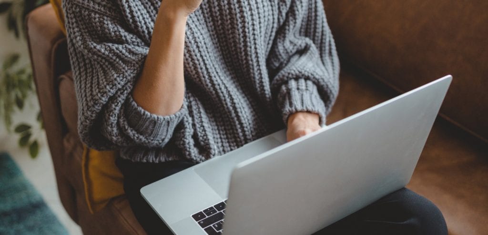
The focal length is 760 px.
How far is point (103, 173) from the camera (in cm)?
130.4
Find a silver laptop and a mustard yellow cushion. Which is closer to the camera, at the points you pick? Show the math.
Silver laptop: at (301, 173), depth ≈ 92.1 cm
Mustard yellow cushion: at (100, 178), depth ≈ 130.0 cm
Compare the depths: 92.1 < 130.0
Answer: silver laptop
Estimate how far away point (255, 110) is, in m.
1.28
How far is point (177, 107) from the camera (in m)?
1.16
